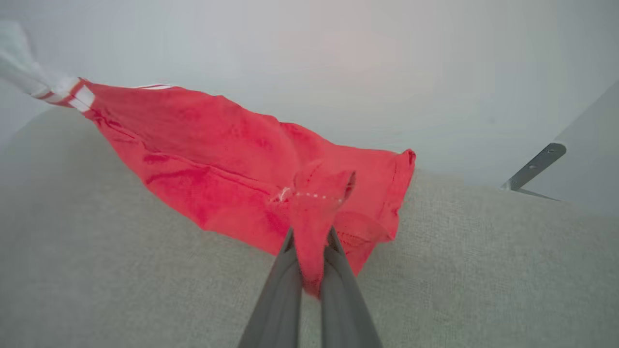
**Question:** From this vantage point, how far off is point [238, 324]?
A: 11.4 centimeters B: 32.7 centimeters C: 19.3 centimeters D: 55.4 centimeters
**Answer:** C: 19.3 centimeters

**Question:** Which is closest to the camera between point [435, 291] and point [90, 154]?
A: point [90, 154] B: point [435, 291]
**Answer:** B: point [435, 291]

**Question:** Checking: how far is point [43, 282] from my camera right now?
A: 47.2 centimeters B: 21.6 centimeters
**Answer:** B: 21.6 centimeters

